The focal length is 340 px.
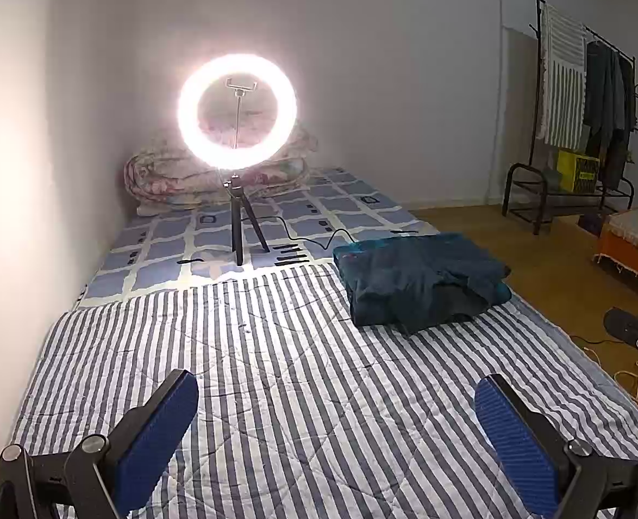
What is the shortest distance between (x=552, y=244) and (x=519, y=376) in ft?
5.268

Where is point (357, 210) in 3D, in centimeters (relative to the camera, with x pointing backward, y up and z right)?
(-112.3, 16.8, 13.1)

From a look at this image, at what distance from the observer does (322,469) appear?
32.1 cm

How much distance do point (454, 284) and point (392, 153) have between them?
1518mm

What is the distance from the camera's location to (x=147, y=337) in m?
0.537

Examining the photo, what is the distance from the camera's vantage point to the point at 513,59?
1771 millimetres

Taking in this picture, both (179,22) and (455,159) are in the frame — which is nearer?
(179,22)

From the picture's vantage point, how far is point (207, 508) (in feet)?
0.881

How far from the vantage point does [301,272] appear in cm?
71.0

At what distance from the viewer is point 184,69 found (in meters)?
1.368

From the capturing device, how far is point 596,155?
5.773ft

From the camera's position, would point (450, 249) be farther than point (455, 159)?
No

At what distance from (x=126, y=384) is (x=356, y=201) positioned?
987 mm

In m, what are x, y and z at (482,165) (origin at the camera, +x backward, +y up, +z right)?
(-2.094, 0.684, 1.146)

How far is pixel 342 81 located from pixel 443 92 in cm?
66.5

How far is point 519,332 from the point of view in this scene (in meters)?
0.501

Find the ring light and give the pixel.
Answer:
(237, 112)

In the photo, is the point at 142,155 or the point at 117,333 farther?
the point at 142,155
